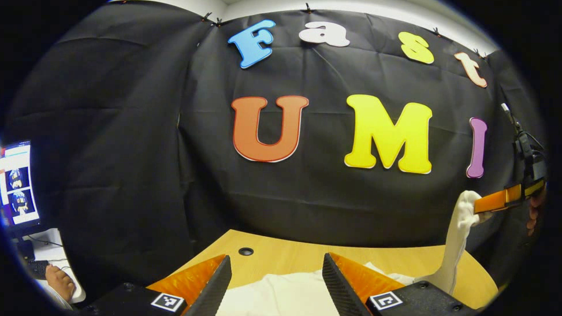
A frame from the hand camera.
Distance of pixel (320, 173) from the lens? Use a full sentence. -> Along the camera's viewing axis, pixel (320, 173) is 25.8 inches out.
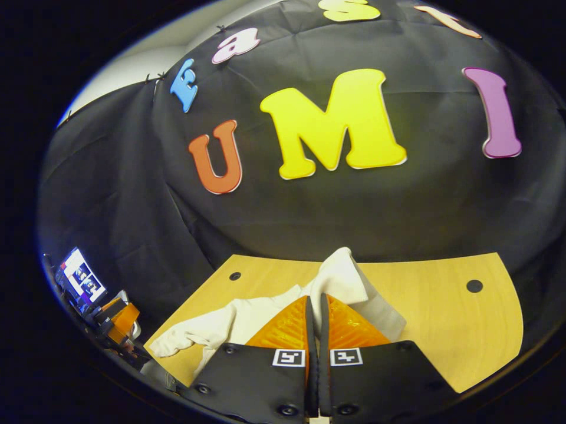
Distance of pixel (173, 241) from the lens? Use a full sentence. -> Along the camera's viewing axis, pixel (173, 241) is 39.4 inches out.
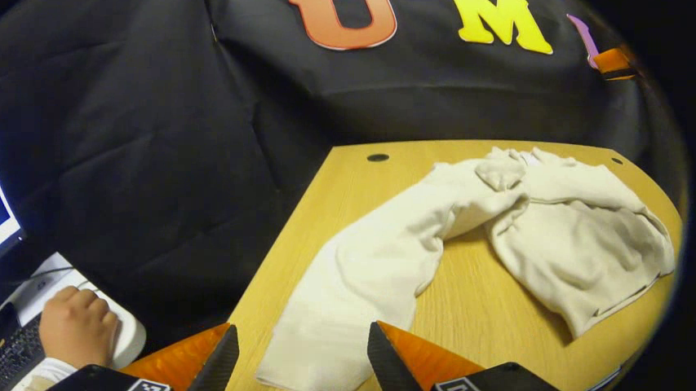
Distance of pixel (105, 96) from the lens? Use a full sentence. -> Along the camera's viewing axis, pixel (105, 96) is 15.0 inches out.
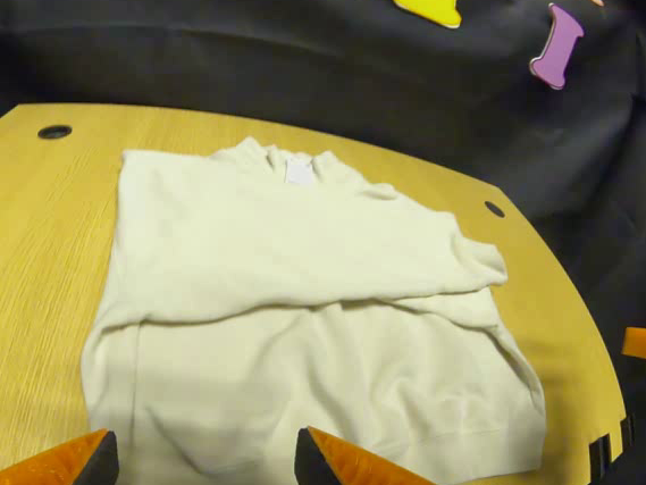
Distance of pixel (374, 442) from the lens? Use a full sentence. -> Along the camera's viewing axis, pixel (374, 442) is 8.8 inches out.
